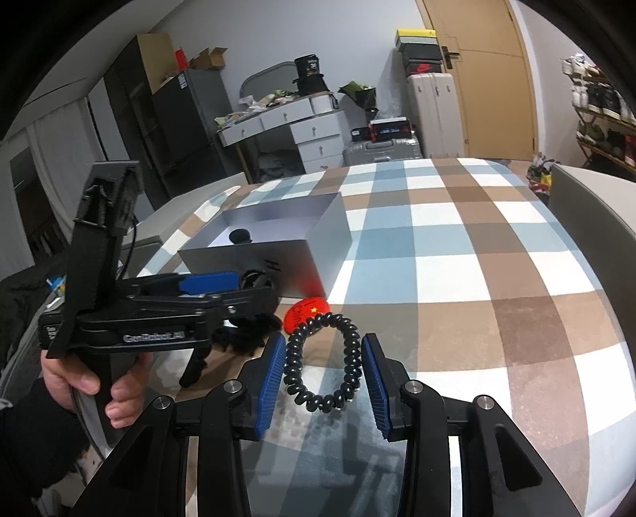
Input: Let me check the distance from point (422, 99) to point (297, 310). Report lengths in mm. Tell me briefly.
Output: In the real scene, point (422, 99) and point (297, 310) are separated by 1583mm, point to point.
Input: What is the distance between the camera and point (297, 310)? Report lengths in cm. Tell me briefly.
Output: The distance from the camera to point (297, 310) is 21cm.
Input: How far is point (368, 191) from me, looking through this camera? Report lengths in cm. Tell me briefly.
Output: The camera is separated from point (368, 191) by 40cm.
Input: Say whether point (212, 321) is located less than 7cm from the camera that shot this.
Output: nope
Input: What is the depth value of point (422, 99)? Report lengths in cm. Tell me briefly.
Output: The distance from the camera to point (422, 99) is 114cm.
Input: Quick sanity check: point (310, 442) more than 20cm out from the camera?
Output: nope
